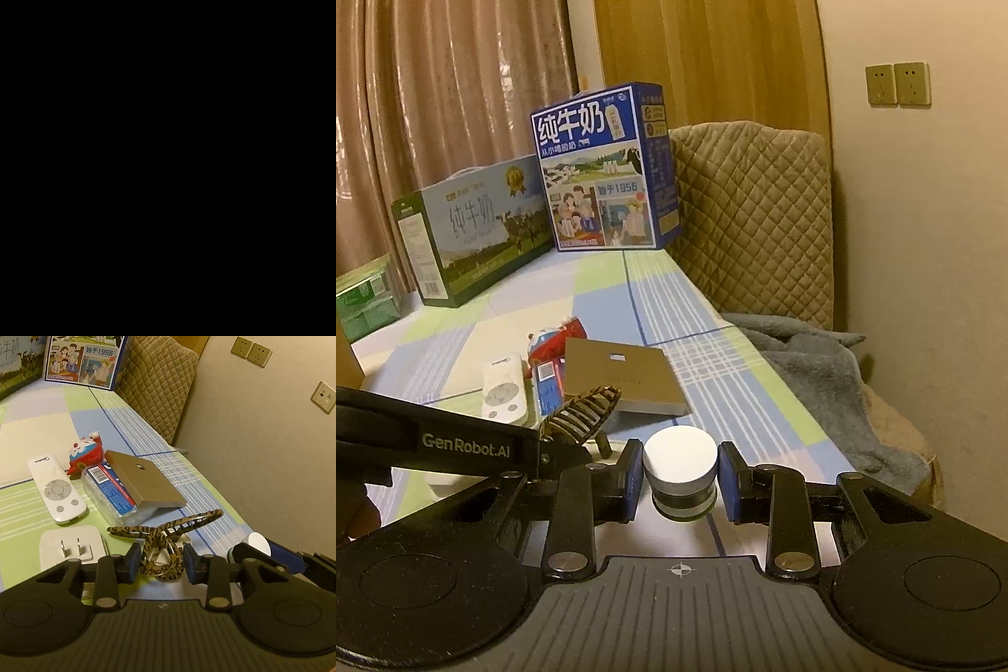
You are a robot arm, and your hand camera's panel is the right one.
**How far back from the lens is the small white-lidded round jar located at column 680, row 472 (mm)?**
About 122 millimeters.

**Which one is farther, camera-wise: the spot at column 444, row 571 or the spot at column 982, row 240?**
The spot at column 982, row 240.

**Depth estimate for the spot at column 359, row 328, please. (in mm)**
About 521 millimeters.

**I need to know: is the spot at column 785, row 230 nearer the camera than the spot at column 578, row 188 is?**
No.

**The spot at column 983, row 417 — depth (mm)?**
About 525 millimeters.

